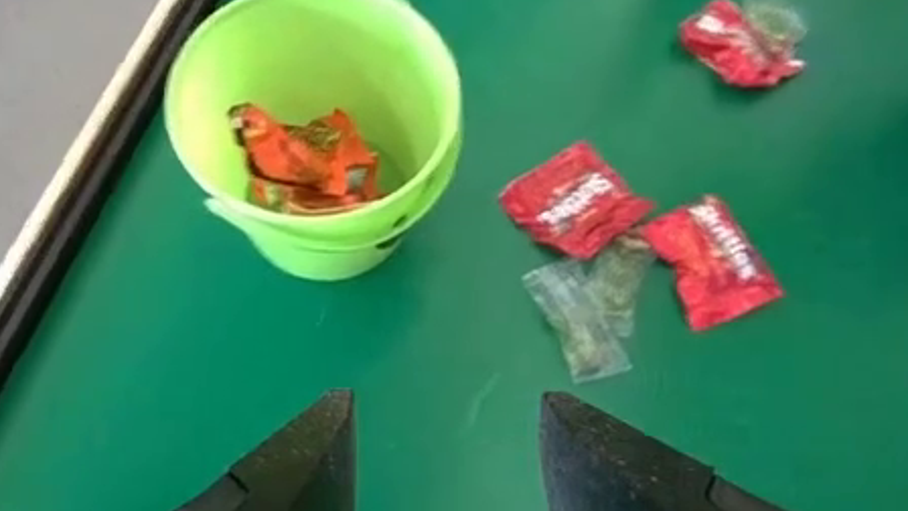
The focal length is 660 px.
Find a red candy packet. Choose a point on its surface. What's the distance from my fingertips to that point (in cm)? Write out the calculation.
Where the fingertips would meet: at (451, 420), depth ≈ 11.0 cm
Red candy packet: at (730, 286), depth ≈ 41.8 cm
Forward = object depth - fingertip depth = 41.8 - 11.0 = 30.8 cm
Right of the fingertips ≈ 20.7 cm
Down from the fingertips ≈ -3.1 cm
Distance = √(forward² + right² + down²) = √(30.8² + 20.7² + (-3.1)²) = 37.2 cm
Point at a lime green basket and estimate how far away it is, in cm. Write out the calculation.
Position in the image: (319, 45)
Edges: (216, 13), (420, 216)
Span in pixels = √((420 - 216)² + (216 - 13)²) = 288 px
Actual span ≈ 15.3 cm
Depth = focal length × actual span / span in pixels = 660 × 15.3 / 288 = 35.1 cm
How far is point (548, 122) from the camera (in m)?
0.47
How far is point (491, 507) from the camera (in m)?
0.38
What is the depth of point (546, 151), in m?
0.46
